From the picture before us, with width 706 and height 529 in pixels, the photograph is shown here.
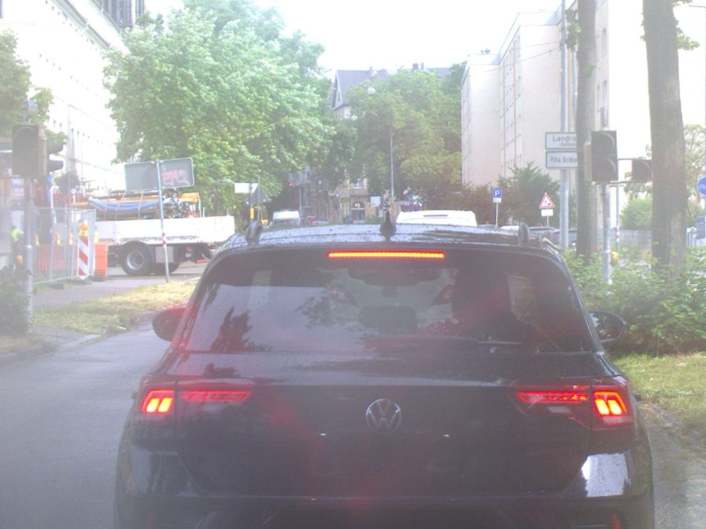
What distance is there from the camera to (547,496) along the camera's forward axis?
6354 millimetres

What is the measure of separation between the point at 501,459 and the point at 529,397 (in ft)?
0.74

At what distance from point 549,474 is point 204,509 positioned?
1057 millimetres

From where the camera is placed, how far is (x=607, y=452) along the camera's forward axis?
6.36 metres

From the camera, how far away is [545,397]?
6.39m

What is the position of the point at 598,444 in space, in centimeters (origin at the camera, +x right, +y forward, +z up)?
(75, 644, -55)

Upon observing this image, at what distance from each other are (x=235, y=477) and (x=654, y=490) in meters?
1.29

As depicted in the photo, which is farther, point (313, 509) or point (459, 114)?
point (459, 114)

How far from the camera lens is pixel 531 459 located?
642 cm

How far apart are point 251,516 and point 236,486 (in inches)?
5.2

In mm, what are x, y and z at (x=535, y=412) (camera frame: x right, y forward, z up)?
(560, 6455, -452)

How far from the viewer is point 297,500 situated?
21.0 feet

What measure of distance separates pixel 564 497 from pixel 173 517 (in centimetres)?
119

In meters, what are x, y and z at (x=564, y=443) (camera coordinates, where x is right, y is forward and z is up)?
(0.64, 6.35, -0.54)

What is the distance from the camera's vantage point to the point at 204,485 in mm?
6392

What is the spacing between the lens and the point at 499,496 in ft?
20.6

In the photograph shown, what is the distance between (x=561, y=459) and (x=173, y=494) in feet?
3.86

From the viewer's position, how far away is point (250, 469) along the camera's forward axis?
21.1ft

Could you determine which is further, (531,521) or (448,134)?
(448,134)

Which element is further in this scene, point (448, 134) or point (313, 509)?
point (448, 134)

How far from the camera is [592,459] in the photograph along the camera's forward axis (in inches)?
252
